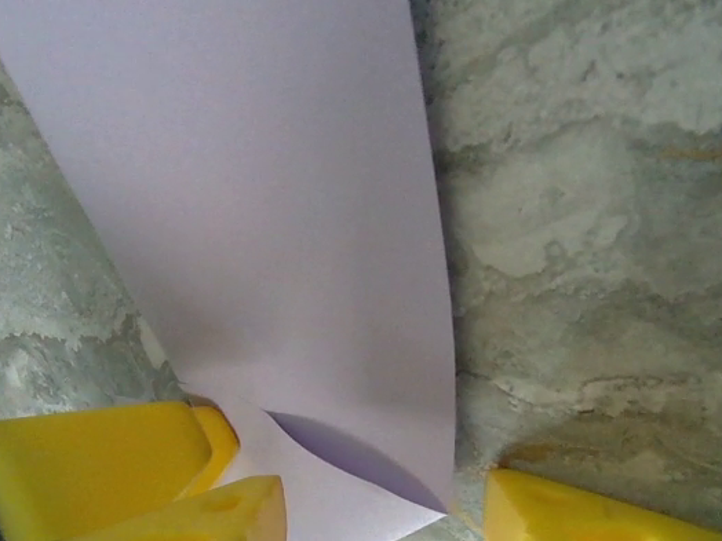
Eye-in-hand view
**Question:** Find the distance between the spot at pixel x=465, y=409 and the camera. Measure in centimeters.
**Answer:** ~8.9 cm

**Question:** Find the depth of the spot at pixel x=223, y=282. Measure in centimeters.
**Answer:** ~12.2 cm

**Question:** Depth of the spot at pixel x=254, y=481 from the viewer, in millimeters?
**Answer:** ~86 mm

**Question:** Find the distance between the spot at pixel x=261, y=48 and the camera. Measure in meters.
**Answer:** ~0.088 m

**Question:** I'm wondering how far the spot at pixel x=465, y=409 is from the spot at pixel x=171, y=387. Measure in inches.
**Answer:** ~4.4 in

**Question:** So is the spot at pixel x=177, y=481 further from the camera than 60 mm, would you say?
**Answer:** Yes

